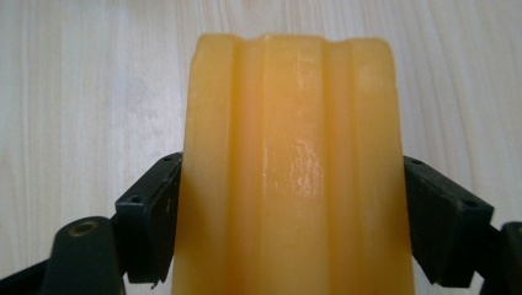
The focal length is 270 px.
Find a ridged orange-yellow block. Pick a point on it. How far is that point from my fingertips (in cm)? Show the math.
Where the fingertips would meet: pixel (281, 162), depth ≈ 11.2 cm
Ridged orange-yellow block: pixel (292, 218), depth ≈ 7.2 cm
Ahead = object depth − fingertip depth = 7.2 − 11.2 = -4.0 cm
Right of the fingertips ≈ 0.0 cm
Down from the fingertips ≈ 1.3 cm
Total distance = √(ahead² + right² + down²) = √((-4.0)² + 0.0² + 1.3²) = 4.2 cm
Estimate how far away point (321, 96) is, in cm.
7.9
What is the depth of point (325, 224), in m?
0.072
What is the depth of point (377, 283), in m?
0.070
